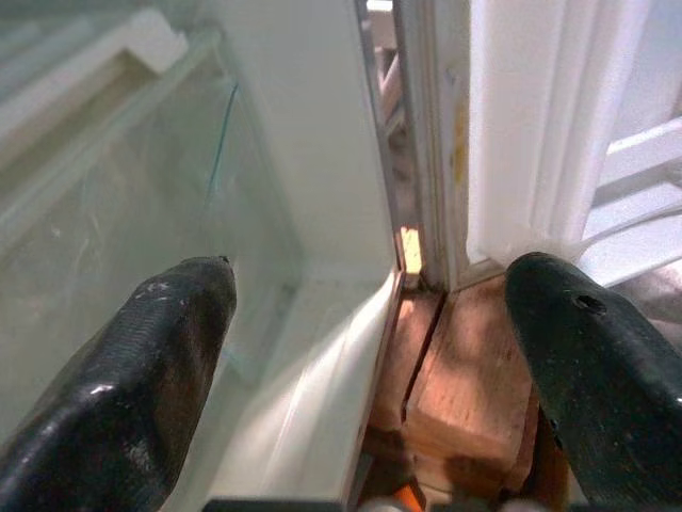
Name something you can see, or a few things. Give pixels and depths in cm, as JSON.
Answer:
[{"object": "wooden block", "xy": [464, 389], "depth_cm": 37.5}]

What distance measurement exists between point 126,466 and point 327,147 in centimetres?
26.2

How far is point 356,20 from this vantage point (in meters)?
0.23

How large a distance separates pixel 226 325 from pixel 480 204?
0.26m

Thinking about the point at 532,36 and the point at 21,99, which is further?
the point at 532,36

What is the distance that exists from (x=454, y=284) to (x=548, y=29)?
24.7 centimetres

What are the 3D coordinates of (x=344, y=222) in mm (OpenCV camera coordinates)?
(1, -27, 355)

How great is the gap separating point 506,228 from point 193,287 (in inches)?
10.66

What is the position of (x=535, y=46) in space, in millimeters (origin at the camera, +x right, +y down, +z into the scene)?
(91, -99, 203)

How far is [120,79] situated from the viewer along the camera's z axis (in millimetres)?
193

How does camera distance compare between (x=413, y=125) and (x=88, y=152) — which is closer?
(x=88, y=152)

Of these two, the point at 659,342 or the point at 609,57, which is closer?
the point at 659,342

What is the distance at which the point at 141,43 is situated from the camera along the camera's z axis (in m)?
0.20

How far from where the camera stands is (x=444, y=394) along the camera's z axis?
1.229 ft

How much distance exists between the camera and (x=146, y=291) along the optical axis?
74 mm

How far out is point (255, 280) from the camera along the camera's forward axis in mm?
344

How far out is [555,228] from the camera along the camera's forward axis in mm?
257

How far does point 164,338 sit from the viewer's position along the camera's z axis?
0.07 m
